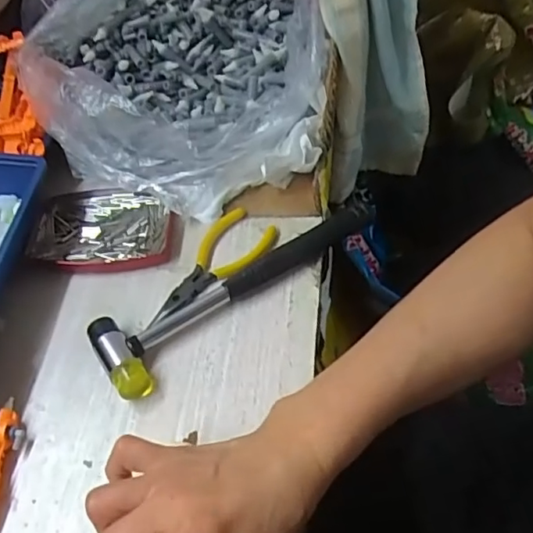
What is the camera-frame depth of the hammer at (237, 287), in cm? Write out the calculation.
Edges: (90, 342), (373, 214)
Real span parallel to the image plane: about 23.1 cm
Span in pixels = sqrt((373 - 90)^2 + (342 - 214)^2) = 311 px
Focal length: about 570 px
Distance from the camera = focal length * real span / span in pixels = 570 * 23.1 / 311 = 42.3 cm
